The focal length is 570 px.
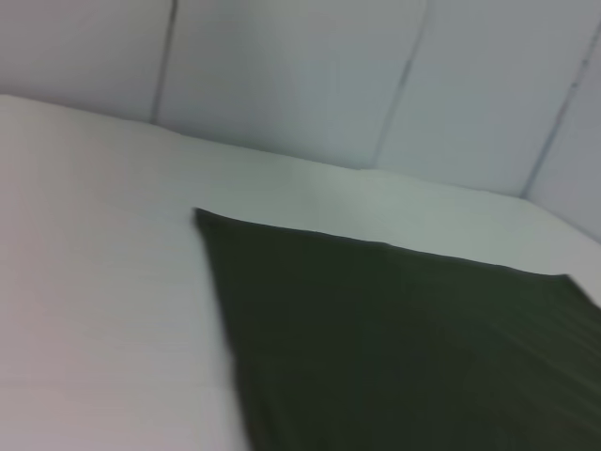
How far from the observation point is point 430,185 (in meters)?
1.07

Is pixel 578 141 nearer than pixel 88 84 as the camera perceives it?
No

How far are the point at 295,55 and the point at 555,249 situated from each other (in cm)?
52.0

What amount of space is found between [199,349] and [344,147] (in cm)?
66.2

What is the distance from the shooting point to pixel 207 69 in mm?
883

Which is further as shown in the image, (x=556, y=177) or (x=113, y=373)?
(x=556, y=177)

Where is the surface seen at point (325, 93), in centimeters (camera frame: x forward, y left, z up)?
(96.0, -5.2, 22.8)

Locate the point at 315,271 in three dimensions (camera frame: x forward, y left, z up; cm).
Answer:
(58.9, -2.2, -4.3)

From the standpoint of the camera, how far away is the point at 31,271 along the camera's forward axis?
442mm

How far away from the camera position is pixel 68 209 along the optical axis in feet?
1.81

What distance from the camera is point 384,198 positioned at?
90.7cm

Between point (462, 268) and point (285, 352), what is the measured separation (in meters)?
0.36

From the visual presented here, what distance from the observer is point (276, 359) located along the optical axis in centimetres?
42.9

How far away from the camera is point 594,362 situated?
0.59 metres

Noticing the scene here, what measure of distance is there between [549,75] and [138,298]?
0.95 metres

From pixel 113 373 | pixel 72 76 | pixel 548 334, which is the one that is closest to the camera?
pixel 113 373

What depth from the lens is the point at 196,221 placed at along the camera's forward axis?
61.2cm

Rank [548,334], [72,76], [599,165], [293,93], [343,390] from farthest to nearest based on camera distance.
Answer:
[599,165] → [293,93] → [72,76] → [548,334] → [343,390]

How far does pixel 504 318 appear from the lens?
0.62 metres

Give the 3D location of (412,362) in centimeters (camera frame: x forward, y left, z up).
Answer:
(48.2, -9.9, -11.2)

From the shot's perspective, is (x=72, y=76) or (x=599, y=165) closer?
(x=72, y=76)

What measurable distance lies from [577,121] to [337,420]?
967 mm

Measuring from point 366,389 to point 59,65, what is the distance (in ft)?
2.12
